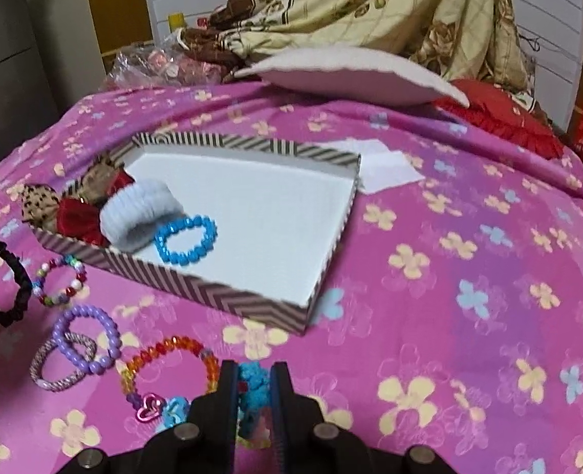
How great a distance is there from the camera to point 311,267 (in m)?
0.269

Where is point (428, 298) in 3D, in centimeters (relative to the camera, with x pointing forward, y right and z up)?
(24.8, 11.9, -4.8)

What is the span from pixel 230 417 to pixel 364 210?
0.292 metres

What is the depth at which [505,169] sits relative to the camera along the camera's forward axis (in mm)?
468

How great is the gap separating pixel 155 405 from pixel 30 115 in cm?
159.6

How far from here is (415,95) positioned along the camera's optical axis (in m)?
0.527

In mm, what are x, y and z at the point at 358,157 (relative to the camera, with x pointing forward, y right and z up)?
(354, 79, 94)

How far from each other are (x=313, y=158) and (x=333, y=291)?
0.187 m

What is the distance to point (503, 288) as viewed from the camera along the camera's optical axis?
0.260 metres

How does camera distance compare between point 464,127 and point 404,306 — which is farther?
point 464,127

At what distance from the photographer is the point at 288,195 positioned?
1.143ft

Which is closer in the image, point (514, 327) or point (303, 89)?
point (514, 327)

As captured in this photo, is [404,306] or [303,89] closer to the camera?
[404,306]

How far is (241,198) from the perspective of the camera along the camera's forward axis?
1.129 feet

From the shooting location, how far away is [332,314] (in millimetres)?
235

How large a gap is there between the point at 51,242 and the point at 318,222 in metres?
0.289

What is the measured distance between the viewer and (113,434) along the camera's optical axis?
0.502ft

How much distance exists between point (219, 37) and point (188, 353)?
104.8 centimetres

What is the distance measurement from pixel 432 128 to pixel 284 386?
0.542m

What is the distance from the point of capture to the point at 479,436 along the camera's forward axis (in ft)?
0.516

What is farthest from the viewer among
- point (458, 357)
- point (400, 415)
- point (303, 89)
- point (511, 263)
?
point (303, 89)

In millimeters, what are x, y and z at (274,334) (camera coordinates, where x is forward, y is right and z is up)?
(221, -12, -71)

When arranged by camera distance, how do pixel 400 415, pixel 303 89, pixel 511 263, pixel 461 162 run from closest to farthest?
pixel 400 415 → pixel 511 263 → pixel 461 162 → pixel 303 89
